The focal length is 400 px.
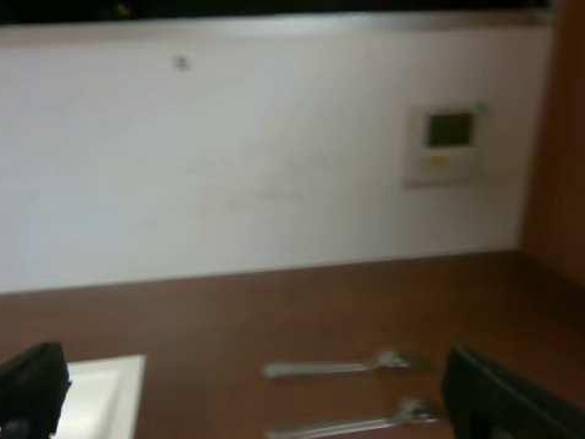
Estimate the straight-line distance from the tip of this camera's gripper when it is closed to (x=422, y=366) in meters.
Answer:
0.410

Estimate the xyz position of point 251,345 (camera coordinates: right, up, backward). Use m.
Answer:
(-0.051, -0.153, -0.479)

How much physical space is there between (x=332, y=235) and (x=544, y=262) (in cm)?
35.6

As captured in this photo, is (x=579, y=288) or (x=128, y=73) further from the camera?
(x=579, y=288)

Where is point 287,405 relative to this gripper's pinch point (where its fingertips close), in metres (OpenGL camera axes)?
(0.004, -0.150, -0.300)

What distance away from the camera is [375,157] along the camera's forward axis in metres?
0.657

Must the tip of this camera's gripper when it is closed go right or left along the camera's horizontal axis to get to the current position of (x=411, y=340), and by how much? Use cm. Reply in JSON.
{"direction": "right", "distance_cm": 15.2}

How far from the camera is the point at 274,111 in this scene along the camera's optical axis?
0.595 metres

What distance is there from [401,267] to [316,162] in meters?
0.227

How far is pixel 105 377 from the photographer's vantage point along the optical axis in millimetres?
351

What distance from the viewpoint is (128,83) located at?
53.5cm

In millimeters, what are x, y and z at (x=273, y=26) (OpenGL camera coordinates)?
(-28, 274, -557)

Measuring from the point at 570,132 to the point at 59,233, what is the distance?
804 mm

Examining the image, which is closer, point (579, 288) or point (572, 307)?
point (572, 307)

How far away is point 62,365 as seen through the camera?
0.089m

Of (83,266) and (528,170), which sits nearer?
(83,266)

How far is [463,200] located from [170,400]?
576 millimetres

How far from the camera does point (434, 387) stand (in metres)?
0.423

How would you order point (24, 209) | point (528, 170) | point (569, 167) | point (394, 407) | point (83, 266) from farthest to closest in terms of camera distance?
point (528, 170)
point (569, 167)
point (83, 266)
point (24, 209)
point (394, 407)

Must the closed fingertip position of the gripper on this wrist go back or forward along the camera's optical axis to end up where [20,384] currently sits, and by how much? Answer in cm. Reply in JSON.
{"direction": "back", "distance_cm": 2.3}

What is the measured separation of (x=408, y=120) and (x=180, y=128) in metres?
0.358

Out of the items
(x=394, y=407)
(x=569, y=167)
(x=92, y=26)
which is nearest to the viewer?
(x=394, y=407)

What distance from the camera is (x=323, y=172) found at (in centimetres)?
64.4

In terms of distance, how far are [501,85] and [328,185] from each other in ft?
1.043

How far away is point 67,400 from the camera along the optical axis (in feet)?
1.147

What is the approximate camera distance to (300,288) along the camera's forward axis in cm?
61.4

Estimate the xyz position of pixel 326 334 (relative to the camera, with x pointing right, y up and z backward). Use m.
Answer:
(0.041, -0.145, -0.504)
